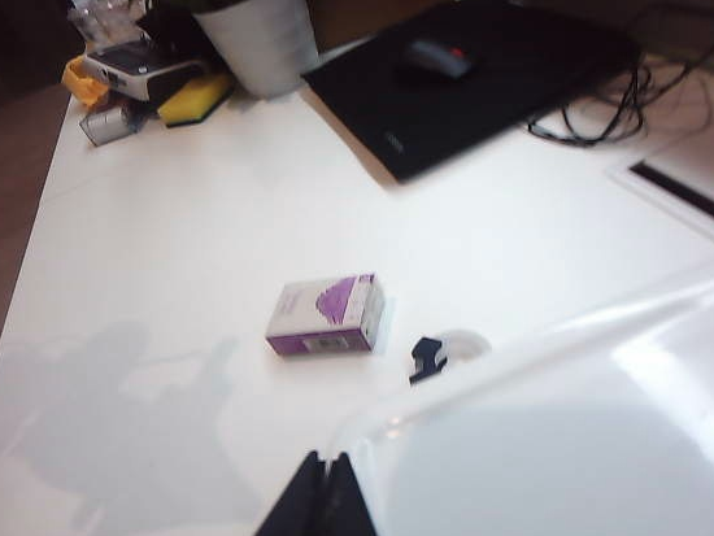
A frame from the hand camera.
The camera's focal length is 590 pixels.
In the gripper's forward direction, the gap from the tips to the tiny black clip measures 22 centimeters.
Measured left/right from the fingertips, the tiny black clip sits 3 centimeters right.
